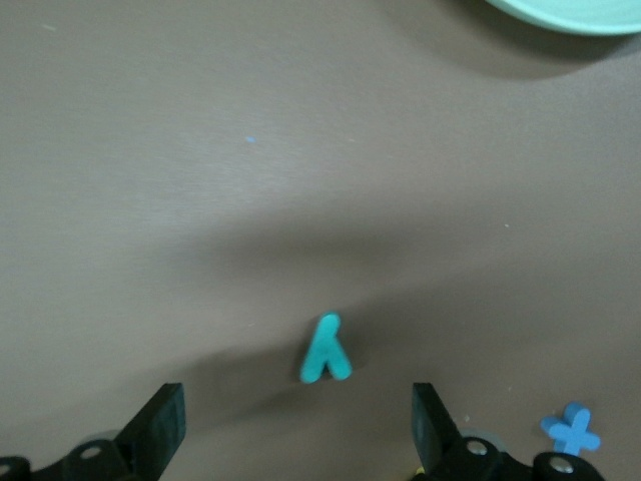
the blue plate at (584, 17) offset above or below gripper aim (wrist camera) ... 16.8 cm up
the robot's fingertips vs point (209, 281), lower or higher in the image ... Lower
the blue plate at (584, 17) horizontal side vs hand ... Right
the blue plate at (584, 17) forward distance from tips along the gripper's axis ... 3.4 cm
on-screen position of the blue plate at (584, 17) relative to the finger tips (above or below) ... Above
